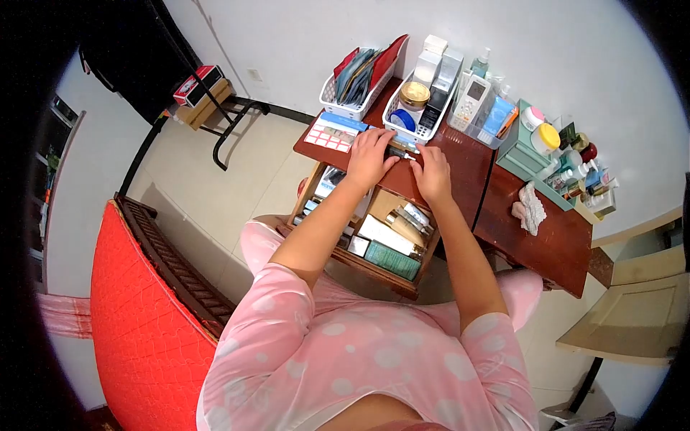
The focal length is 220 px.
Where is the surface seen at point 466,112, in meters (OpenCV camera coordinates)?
(0.255, -0.276, 0.462)

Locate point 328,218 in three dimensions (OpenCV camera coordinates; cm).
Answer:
(-6.6, -0.7, 39.2)

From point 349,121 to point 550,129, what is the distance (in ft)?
1.604

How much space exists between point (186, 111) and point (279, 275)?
1303 mm

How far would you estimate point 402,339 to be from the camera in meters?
0.286

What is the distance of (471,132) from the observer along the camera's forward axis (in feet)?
1.647

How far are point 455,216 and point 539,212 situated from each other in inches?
11.75

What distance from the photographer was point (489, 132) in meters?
0.472

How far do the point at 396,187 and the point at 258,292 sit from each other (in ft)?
1.154

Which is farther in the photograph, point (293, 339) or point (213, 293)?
point (213, 293)

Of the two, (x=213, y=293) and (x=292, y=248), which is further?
(x=213, y=293)

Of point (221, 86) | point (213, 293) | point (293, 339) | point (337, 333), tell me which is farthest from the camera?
point (221, 86)

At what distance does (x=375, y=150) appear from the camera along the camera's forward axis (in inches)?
17.40

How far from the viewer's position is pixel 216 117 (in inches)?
42.39

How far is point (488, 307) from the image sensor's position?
33.1 cm

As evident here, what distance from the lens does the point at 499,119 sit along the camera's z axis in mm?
428

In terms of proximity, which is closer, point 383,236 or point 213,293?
point 383,236

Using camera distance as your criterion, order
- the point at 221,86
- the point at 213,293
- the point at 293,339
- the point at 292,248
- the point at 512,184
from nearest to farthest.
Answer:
1. the point at 293,339
2. the point at 292,248
3. the point at 512,184
4. the point at 213,293
5. the point at 221,86

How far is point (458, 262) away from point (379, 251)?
8.27 inches

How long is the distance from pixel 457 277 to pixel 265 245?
42.5cm

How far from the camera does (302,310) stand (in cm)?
29.9

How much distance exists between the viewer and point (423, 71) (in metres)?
0.412

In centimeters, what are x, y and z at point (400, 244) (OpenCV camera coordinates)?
(8.8, 5.4, 55.2)
